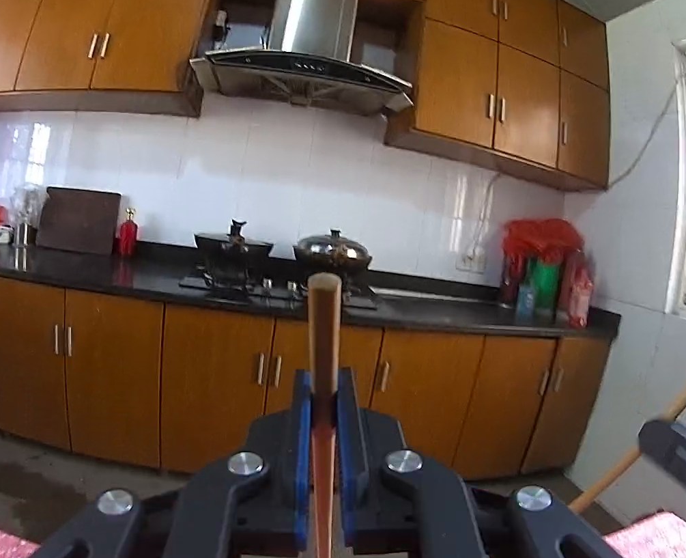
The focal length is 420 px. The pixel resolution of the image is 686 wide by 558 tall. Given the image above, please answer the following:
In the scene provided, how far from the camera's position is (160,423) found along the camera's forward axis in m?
1.393

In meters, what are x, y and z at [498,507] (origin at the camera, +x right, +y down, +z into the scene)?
(0.032, 0.046, 0.072)

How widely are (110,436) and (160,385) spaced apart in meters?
0.329

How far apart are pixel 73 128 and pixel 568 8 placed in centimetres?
269.5

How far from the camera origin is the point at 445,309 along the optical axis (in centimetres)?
178.8

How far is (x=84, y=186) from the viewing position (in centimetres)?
175.1

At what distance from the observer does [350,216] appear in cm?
201.2

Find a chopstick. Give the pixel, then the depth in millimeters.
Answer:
[323, 353], 102 millimeters

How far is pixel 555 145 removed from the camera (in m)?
1.768

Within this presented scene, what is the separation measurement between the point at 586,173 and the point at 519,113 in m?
0.490

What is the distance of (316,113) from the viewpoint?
1.918m

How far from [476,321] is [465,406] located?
1.154 feet

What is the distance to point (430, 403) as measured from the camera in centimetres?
157.8

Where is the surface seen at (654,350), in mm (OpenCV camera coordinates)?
(1387, 311, 1464)

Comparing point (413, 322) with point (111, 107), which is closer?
point (413, 322)

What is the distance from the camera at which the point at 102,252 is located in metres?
1.724

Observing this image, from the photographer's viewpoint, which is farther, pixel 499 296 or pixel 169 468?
pixel 499 296
